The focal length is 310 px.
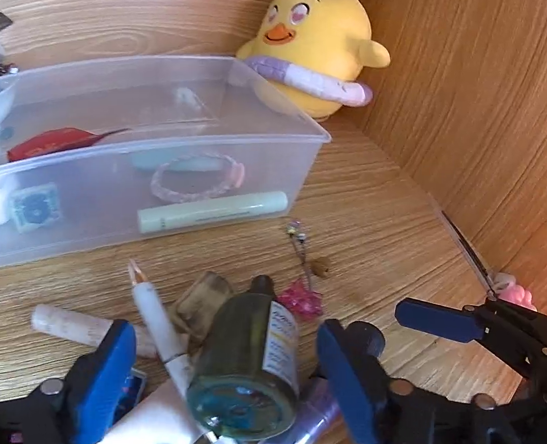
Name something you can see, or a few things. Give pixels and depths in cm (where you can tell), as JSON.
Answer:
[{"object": "green bottle", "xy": [244, 373], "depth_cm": 9.2}, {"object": "white pen", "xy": [157, 327], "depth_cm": 12.6}, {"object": "clear bin", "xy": [105, 199]}]

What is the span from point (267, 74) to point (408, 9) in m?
0.204

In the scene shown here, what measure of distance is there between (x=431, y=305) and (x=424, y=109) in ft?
0.816

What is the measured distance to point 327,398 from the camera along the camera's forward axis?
12.4cm

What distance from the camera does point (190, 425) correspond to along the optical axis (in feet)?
0.364

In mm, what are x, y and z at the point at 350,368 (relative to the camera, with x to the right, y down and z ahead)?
(24, 43, 84)

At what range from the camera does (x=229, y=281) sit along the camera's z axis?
0.185 m

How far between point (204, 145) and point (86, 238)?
0.298 feet

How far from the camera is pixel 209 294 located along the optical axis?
16.3 centimetres

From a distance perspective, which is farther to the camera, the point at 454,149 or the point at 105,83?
the point at 454,149

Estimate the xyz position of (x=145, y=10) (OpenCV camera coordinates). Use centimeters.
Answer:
(-14.1, -26.0, 29.0)

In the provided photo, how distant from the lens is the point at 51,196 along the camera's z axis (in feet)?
0.416

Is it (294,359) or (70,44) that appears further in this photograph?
(70,44)

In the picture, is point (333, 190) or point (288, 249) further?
point (333, 190)

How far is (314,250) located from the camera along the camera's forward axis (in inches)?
8.81

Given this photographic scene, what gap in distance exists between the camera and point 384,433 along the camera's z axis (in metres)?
0.063

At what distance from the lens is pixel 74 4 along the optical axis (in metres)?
0.234

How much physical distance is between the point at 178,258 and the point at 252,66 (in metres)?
0.224
